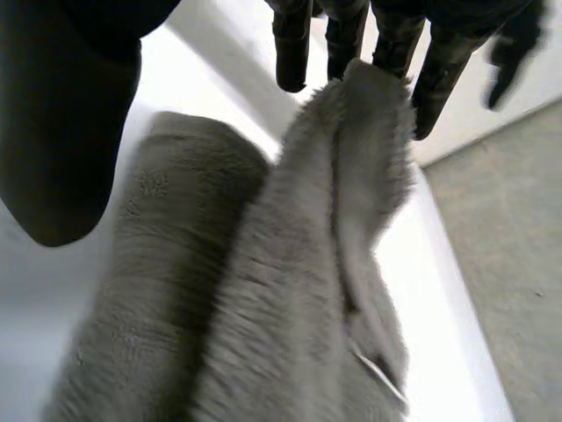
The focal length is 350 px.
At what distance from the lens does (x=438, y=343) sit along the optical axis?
0.391 metres

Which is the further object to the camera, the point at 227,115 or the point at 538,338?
the point at 538,338

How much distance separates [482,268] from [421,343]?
381 millimetres

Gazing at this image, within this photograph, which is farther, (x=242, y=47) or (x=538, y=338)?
(x=538, y=338)

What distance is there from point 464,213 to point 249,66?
1.981ft

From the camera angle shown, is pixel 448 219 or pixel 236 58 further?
pixel 448 219

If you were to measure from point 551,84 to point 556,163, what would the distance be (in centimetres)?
15.7

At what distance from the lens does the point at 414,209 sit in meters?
0.586

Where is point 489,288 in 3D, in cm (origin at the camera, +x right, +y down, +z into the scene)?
(38.4, 14.6, 62.2)

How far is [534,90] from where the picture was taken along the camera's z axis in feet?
2.219

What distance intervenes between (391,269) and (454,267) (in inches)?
13.55

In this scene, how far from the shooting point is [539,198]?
63.6 centimetres

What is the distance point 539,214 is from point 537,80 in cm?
26.1

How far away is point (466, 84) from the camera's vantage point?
66.1 centimetres

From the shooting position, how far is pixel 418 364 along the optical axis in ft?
1.058

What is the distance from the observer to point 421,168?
0.842 meters

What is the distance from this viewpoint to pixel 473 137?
0.766 m

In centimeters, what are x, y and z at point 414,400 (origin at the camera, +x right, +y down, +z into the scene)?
(11.2, 15.8, 28.3)

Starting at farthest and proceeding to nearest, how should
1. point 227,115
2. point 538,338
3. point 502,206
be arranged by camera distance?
point 502,206 > point 538,338 > point 227,115

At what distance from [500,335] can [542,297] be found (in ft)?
0.297

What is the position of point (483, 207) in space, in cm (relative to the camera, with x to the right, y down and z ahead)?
(41.9, 0.0, 70.0)

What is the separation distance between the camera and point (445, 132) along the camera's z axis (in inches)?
29.51

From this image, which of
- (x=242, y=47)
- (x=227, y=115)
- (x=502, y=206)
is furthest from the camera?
(x=502, y=206)
